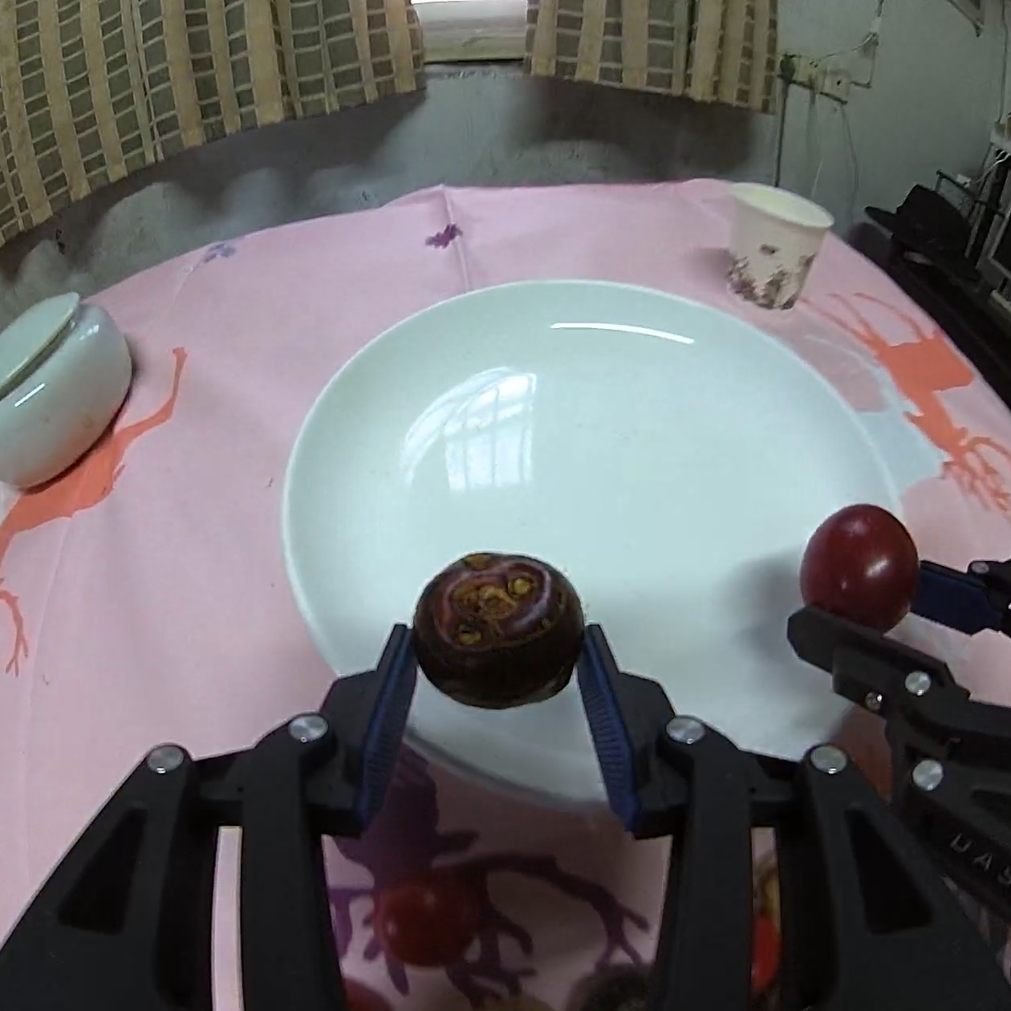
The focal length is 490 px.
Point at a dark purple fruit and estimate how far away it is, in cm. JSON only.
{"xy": [500, 639], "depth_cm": 10.6}
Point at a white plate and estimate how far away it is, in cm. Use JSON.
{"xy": [775, 384], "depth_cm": 22.2}
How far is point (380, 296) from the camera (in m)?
0.293
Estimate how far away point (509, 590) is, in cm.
11.3
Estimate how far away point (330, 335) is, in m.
0.271
